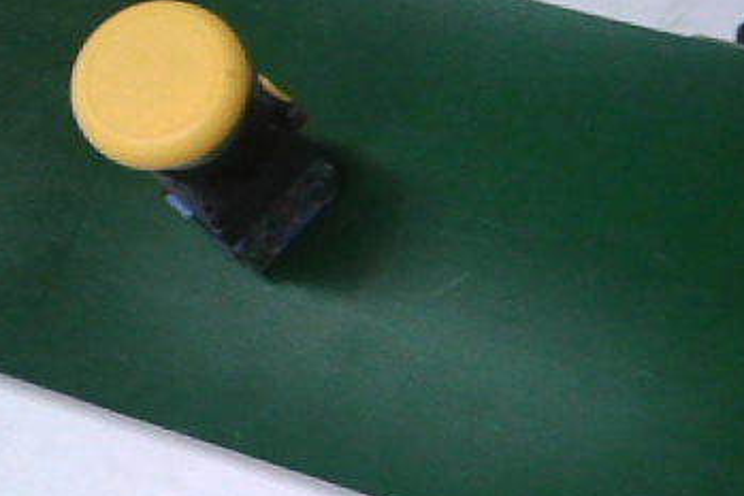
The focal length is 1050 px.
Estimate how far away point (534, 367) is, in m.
0.278
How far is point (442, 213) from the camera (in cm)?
29.1
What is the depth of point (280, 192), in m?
0.267
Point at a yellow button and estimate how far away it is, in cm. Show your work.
Pixel: (160, 75)
Endpoints: (71, 85), (250, 85)
Apparent size = 250 − 71 = 179 px
True size ≈ 3.5 cm
Distance = focal length × true size / apparent size = 1050 × 3.5 / 179 = 20.5 cm
